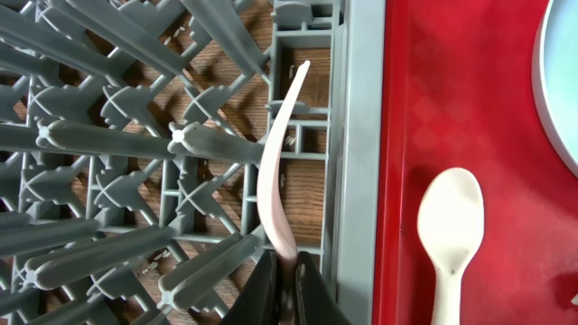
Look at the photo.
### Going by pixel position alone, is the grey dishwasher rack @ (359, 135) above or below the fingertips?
above

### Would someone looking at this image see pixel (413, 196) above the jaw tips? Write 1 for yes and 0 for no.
1

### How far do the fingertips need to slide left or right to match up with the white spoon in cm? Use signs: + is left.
-9

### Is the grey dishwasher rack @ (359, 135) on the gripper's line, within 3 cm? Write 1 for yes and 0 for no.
0

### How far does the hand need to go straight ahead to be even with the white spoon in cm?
6

